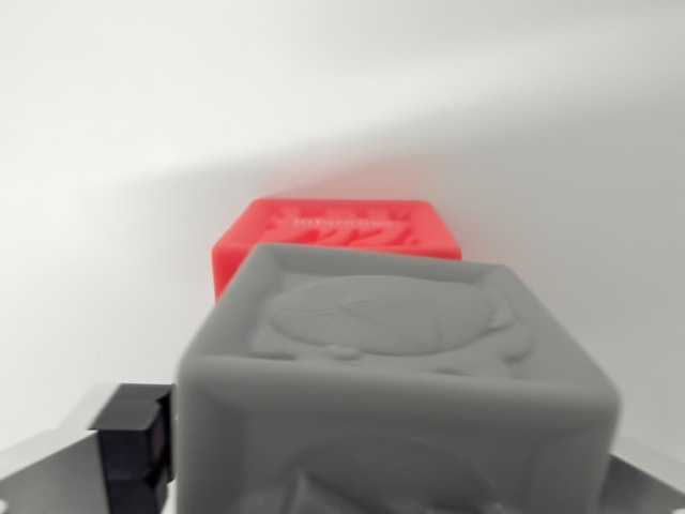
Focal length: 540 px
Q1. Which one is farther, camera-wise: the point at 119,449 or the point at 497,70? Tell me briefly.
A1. Farther: the point at 497,70

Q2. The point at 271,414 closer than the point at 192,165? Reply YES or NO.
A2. YES

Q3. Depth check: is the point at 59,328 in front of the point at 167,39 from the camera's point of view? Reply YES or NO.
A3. NO

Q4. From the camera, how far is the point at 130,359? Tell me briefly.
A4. About 0.178 m from the camera.

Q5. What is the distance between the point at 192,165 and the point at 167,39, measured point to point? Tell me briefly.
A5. 0.035 m

